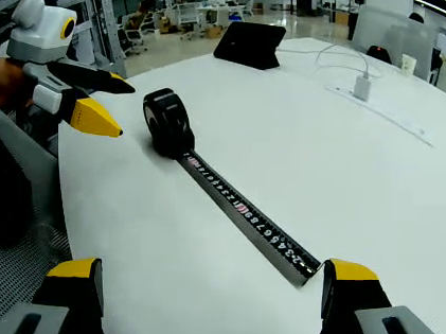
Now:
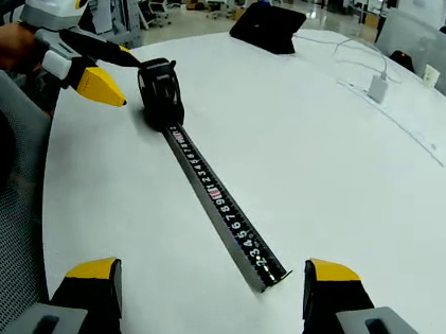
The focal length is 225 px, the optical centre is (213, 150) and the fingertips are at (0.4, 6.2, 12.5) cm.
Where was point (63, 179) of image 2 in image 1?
[83, 217]
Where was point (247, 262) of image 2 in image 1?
[284, 261]
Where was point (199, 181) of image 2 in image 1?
[226, 200]
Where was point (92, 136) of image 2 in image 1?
[107, 171]
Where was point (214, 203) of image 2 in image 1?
[244, 217]
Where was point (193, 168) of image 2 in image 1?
[216, 189]
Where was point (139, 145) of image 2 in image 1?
[156, 176]
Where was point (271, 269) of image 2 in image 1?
[307, 263]
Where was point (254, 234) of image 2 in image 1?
[285, 237]
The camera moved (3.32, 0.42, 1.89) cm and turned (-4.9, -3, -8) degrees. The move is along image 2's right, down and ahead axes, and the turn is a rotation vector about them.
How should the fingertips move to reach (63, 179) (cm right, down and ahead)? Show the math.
Match in image 1: (83, 217)
Lens distortion: too large to triangulate
Estimated depth ≈ 23.6 cm
Right of the camera ≈ -18.9 cm
Down from the camera ≈ 3.7 cm
From the fingertips = (right, down, depth) − fingertips = (-18.9, 3.7, 23.6) − (0.4, 6.2, 12.5) = (-19.3, -2.5, 11.1) cm
Would closing now pinch that exact spot? no
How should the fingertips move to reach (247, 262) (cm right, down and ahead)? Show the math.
Match in image 1: (284, 261)
Lens distortion: too large to triangulate
Estimated depth ≈ 16.4 cm
Right of the camera ≈ 2.7 cm
Down from the camera ≈ 9.0 cm
From the fingertips = (right, down, depth) − fingertips = (2.7, 9.0, 16.4) − (0.4, 6.2, 12.5) = (2.3, 2.8, 3.9) cm
Would closing now pinch that exact spot? no
